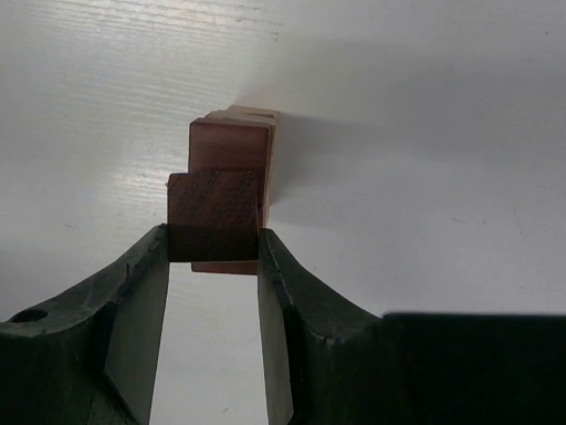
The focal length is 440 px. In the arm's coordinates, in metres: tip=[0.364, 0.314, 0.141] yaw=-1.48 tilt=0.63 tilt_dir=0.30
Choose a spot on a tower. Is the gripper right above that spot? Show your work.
Tower: pixel (231, 143)
Spot straight below the gripper: (213, 239)
Error right in the image: about 0.004 m
Error up in the image: about 0.029 m
Image right, in the arm's axes = (cos(yaw), sin(yaw)) = (cos(-1.48), sin(-1.48)) = (0.091, -0.996)
Image up, in the arm's axes = (-sin(yaw), cos(yaw)) = (0.996, 0.091)
Move = error right * image right + error up * image up = 0.004 * (0.091, -0.996) + 0.029 * (0.996, 0.091) = (0.029, -0.001) m
Goal = tip + move = (0.364, 0.314) + (0.029, -0.001) = (0.393, 0.313) m
Distance to move = sqrt(0.029^2 + (-0.001)^2) = 0.029 m
Lined up (within 0.02 m)? 0.029 >= 0.02, so no
